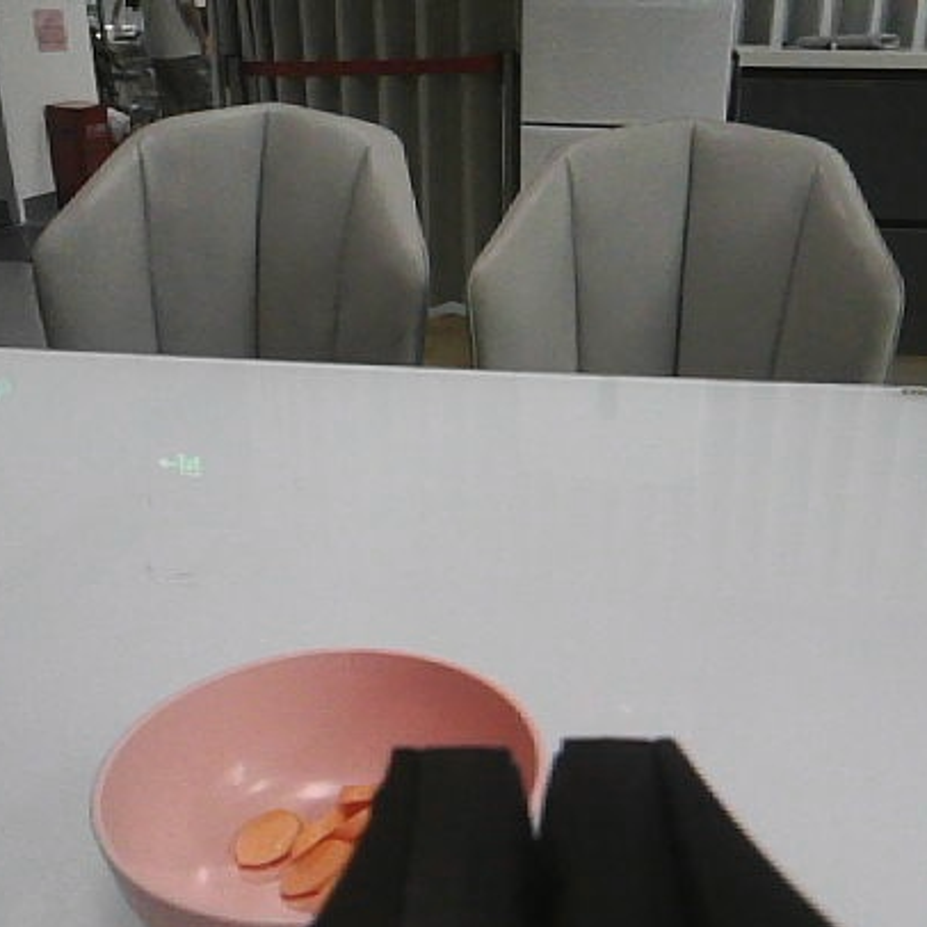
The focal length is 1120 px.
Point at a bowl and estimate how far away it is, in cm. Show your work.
Location: (275, 731)
Endpoints: (128, 902), (467, 669)
Size in pixels = sqrt((467 - 128)^2 + (902 - 669)^2) = 411 px
True size ≈ 13.2 cm
Depth = focal length * true size / size in pixels = 1120 * 13.2 / 411 = 36.0 cm
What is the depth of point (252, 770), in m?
0.38
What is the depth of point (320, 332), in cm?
130.2
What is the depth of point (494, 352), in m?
1.18
